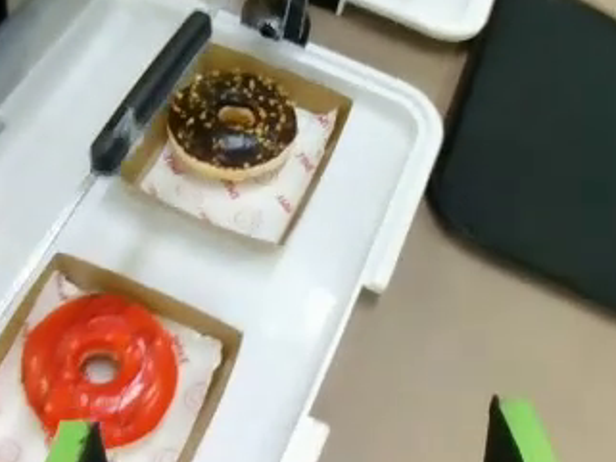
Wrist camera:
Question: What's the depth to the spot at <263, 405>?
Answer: Around 41.9 cm.

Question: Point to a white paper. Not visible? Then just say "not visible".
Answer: <217, 186>

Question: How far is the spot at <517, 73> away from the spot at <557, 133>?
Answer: Around 6.9 cm.

